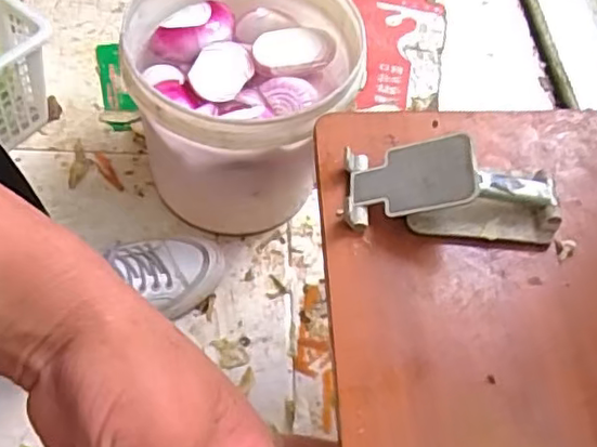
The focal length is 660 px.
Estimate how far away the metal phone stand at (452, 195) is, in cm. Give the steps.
Edge pixels: (347, 177), (556, 194)
True size ~ 15.6 cm
Size in the image = sqrt((556 - 347)**2 + (194 - 177)**2) = 210 px
Depth = focal length * true size / size in the image = 660 * 15.6 / 210 = 49.0 cm
